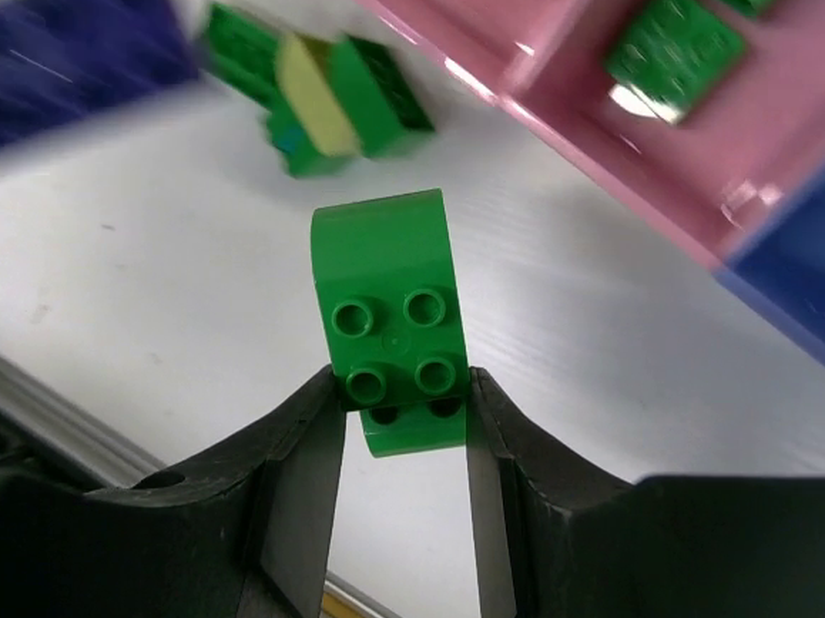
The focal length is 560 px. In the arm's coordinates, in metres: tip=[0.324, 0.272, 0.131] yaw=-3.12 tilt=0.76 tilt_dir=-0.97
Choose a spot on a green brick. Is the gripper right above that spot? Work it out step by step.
Green brick: at (384, 276)
Going straight down, the gripper lands at: (405, 379)
Gap right in the picture ≈ 0.004 m
Gap up in the picture ≈ 0.032 m
Picture right, in the arm's axes = (cos(yaw), sin(yaw)) = (cos(-3.12), sin(-3.12)) = (-1.000, -0.022)
Picture up, in the arm's axes = (-sin(yaw), cos(yaw)) = (0.022, -1.000)
Move = gap right × picture right + gap up × picture up = 0.004 × (-1.000, -0.022) + 0.032 × (0.022, -1.000) = (-0.003, -0.032) m
Target = tip + move = (0.324, 0.272) + (-0.003, -0.032) = (0.321, 0.240) m
Length of the move = √((-0.003)² + (-0.032)²) = 0.032 m
Lined up (within 0.02 m)? 0.032 ≥ 0.02, so no
